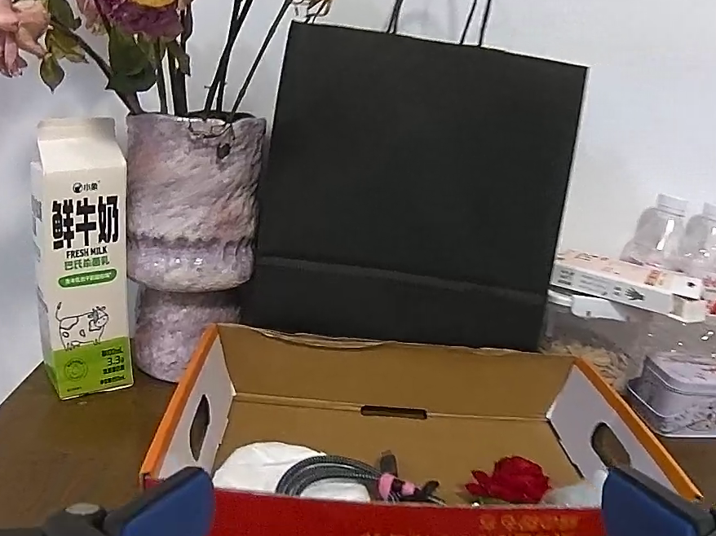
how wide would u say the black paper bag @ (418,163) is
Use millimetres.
approximately 246 mm

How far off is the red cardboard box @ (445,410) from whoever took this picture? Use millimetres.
approximately 538 mm

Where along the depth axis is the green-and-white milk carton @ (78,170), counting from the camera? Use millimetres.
approximately 409 mm

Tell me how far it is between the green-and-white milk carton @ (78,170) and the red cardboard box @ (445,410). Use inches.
approximately 14.6 in

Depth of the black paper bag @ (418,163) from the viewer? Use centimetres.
approximately 48.0 cm

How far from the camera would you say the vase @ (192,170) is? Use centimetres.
approximately 44.7 cm

